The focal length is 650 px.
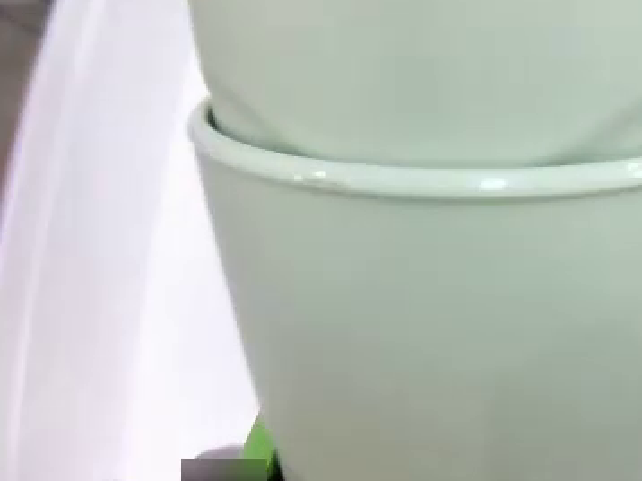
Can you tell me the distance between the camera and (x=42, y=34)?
180.3 centimetres

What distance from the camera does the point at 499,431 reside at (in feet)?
0.244

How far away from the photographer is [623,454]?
0.079 metres

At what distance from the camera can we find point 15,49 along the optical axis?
70.35 inches
